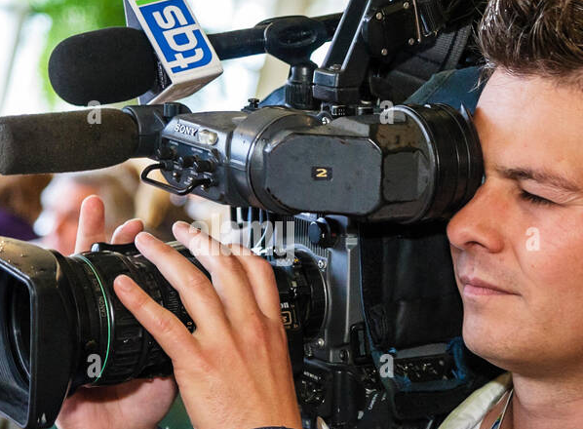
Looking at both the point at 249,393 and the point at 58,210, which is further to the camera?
the point at 58,210

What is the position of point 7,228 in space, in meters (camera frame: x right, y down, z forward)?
(-0.88, 0.04, 3.56)

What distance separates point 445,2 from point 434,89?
0.08 metres

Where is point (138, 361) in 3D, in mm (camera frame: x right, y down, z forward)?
(-129, 124, 974)

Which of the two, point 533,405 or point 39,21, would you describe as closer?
point 533,405

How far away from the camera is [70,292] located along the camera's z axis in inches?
37.0

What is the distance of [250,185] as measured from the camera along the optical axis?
97 cm

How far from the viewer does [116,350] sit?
3.12ft

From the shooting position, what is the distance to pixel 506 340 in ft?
3.35

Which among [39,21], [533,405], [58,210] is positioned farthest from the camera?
[39,21]

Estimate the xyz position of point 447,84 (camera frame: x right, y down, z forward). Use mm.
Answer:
(148, -122, 1119)

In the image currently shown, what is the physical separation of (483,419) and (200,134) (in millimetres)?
441

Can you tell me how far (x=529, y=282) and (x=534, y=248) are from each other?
0.03m

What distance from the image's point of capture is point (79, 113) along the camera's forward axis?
39.7 inches

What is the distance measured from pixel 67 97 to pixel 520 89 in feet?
1.35

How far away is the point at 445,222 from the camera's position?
3.58ft

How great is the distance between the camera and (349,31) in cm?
110

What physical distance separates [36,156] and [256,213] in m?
0.25

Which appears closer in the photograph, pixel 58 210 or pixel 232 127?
pixel 232 127

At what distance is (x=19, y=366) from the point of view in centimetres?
101

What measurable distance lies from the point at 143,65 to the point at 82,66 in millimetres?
69

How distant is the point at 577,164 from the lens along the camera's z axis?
1.00 meters

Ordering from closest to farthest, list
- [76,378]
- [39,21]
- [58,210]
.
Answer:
[76,378]
[58,210]
[39,21]
